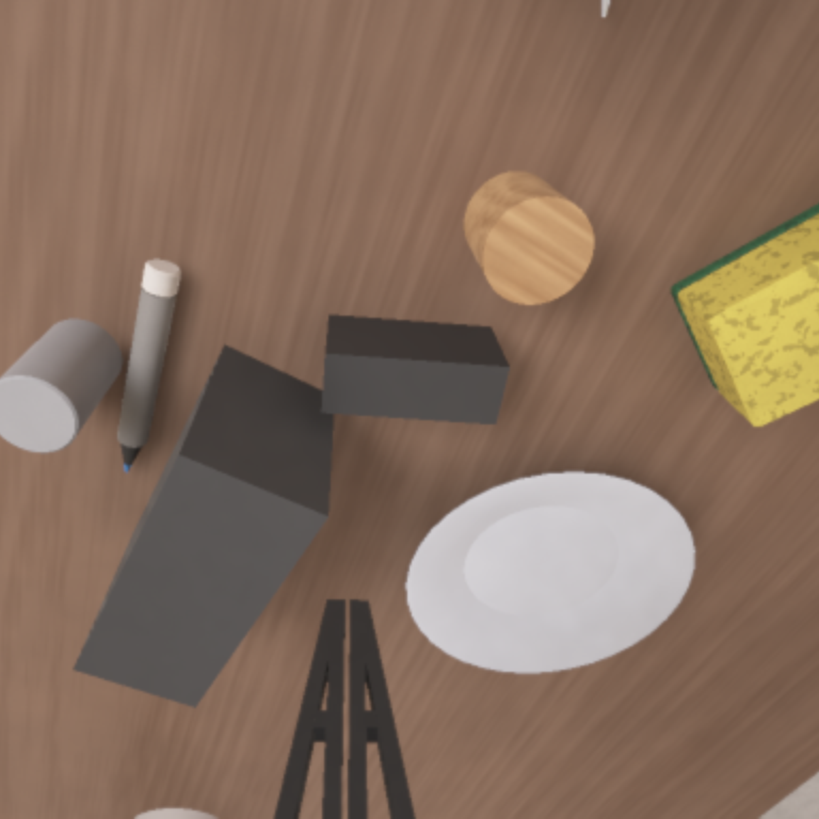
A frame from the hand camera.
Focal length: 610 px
the cylinder at (54, 387) side-to-side offset from the jaws	0.108m left
required lateral move for the marker at (148, 355)	left
the plate at (551, 572) distance (gripper tips)	0.227m
